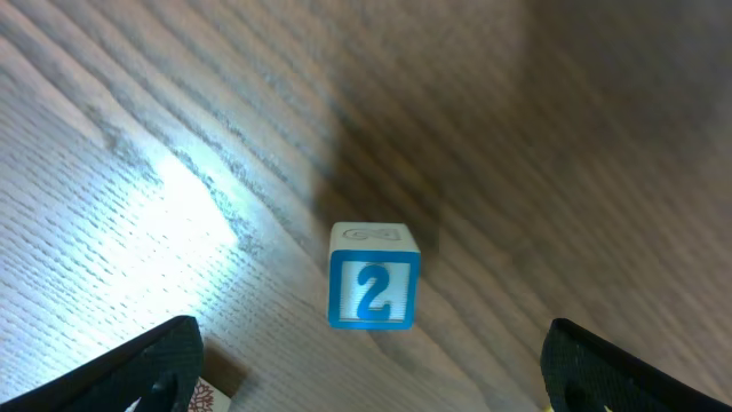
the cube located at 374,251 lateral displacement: Right by 0.3 centimetres
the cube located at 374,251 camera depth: 12.2 centimetres
